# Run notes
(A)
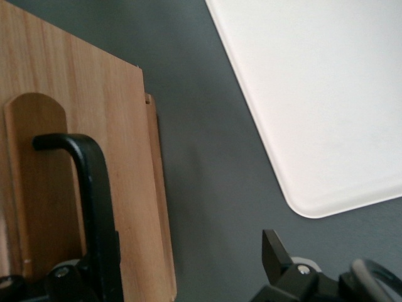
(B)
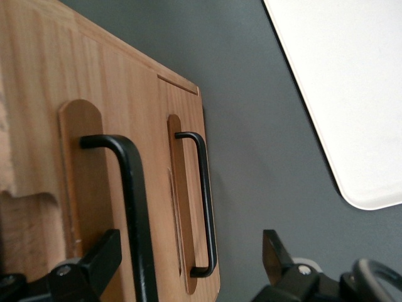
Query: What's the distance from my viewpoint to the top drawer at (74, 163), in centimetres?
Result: The top drawer at (74, 163) appears at a camera distance of 13.7 cm.
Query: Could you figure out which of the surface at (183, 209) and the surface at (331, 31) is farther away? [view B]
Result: Depth comparison of the surface at (183, 209) and the surface at (331, 31): the farther is the surface at (331, 31).
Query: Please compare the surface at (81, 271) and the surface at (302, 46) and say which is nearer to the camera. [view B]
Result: Measured from the camera, the closer of the surface at (81, 271) and the surface at (302, 46) is the surface at (81, 271).
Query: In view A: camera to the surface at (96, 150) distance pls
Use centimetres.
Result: The picture puts the surface at (96, 150) at a depth of 11.8 cm.
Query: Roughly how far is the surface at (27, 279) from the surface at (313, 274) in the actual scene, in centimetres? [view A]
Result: Straight-line distance, the surface at (27, 279) to the surface at (313, 274): 12.8 cm.
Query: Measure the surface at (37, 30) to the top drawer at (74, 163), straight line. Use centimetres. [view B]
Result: The Euclidean distance from the surface at (37, 30) to the top drawer at (74, 163) measures 7.3 cm.
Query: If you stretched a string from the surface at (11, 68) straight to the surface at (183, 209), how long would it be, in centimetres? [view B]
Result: The surface at (11, 68) and the surface at (183, 209) sit about 20.1 cm from each other.
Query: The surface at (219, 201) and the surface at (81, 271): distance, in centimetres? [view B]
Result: The estimated distance from the surface at (81, 271) to the surface at (219, 201) is 31.2 cm.
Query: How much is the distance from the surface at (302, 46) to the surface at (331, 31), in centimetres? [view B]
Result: Taking depth into account, the surface at (302, 46) and the surface at (331, 31) are 4.0 cm apart.
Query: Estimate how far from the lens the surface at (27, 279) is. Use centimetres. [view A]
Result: The estimated depth of the surface at (27, 279) from the camera is 11.3 cm.
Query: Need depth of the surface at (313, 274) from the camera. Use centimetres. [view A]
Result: From the lens, the surface at (313, 274) is about 9.2 cm away.
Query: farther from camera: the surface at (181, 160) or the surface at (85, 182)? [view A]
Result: Ranking the surface at (181, 160) and the surface at (85, 182) by depth, the farther comes out as the surface at (181, 160).
